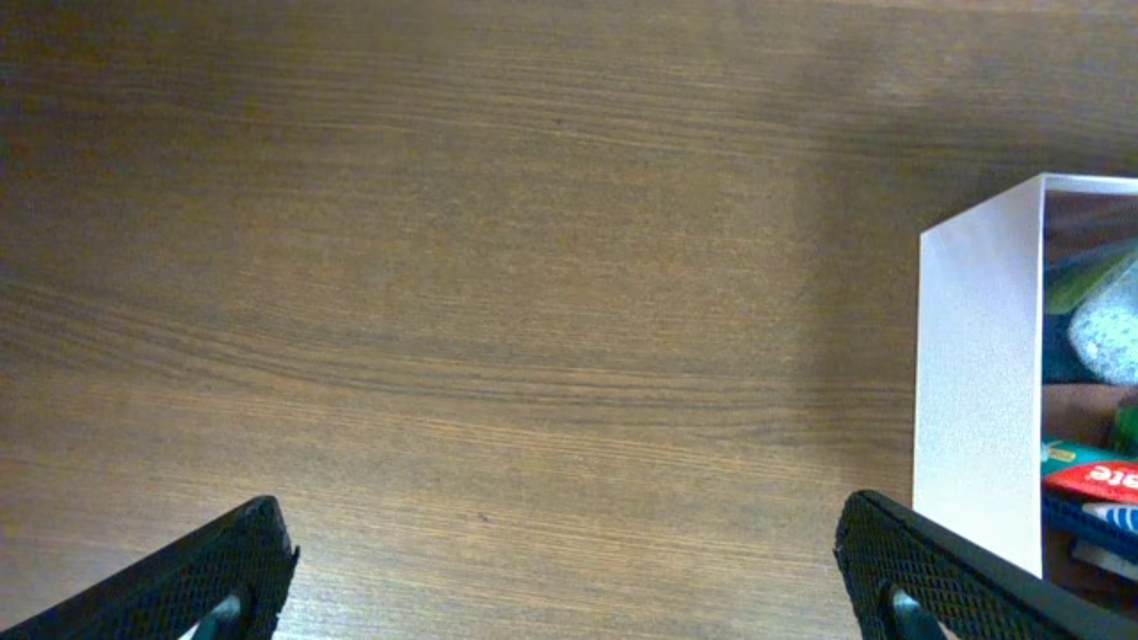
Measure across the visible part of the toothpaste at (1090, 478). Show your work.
True size: about 2.4 cm
Edges: (1086, 497), (1097, 450)
Size in the image = sqrt((1097 - 1086)^2 + (497 - 450)^2) = 48 px
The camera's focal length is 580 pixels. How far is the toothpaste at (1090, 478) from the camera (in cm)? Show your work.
Distance from the camera = focal length * true size / size in the image = 580 * 2.4 / 48 = 29.0 cm
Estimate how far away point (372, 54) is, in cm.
38.0
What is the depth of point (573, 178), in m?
0.358
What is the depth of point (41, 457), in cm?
35.6
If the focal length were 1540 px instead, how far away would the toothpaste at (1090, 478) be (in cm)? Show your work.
Distance from the camera = focal length * true size / size in the image = 1540 * 2.4 / 48 = 77.0 cm
